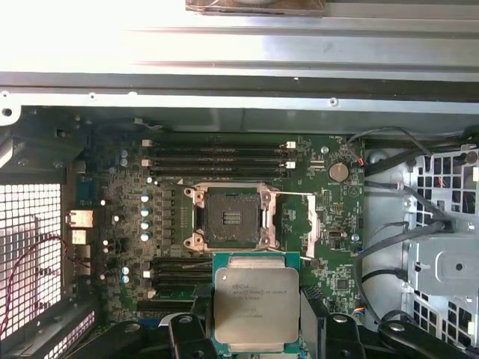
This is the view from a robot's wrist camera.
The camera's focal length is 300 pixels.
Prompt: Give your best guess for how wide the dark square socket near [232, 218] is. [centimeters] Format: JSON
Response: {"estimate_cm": 5.9}

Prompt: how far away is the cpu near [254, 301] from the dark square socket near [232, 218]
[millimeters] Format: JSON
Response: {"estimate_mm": 177}

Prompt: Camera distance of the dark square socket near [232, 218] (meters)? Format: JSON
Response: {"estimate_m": 0.319}

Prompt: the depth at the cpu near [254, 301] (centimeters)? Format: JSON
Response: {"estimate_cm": 14.4}

